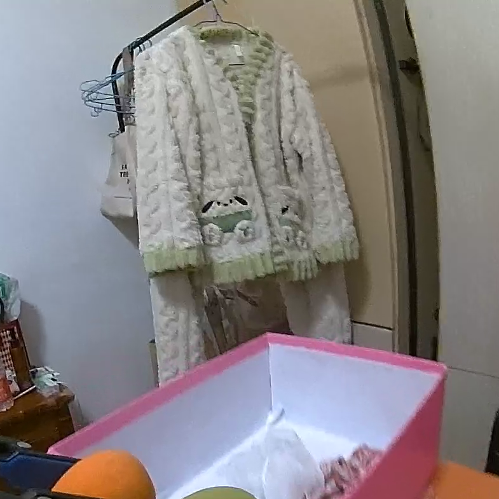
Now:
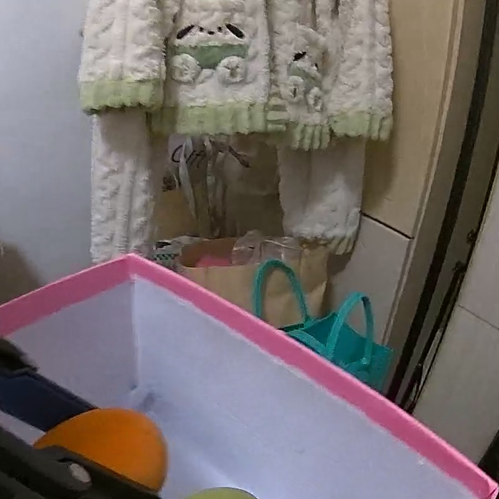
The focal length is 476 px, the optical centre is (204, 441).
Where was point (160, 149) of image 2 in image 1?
[200, 299]
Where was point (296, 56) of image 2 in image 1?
[283, 210]
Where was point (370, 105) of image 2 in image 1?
[340, 234]
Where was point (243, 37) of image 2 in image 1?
[247, 204]
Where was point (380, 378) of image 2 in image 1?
hidden
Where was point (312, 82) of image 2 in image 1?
[297, 227]
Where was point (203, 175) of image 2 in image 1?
[219, 320]
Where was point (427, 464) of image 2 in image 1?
[420, 370]
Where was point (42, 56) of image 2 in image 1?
[76, 234]
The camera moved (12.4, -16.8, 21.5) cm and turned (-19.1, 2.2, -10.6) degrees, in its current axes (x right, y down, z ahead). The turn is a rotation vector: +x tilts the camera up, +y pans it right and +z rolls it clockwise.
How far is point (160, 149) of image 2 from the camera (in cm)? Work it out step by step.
In image 1: (200, 299)
Lens distortion: too large to triangulate
Estimated depth ≈ 72.3 cm
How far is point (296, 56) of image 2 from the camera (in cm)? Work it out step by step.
In image 1: (283, 210)
Lens distortion: too large to triangulate
Estimated depth ≈ 59.2 cm
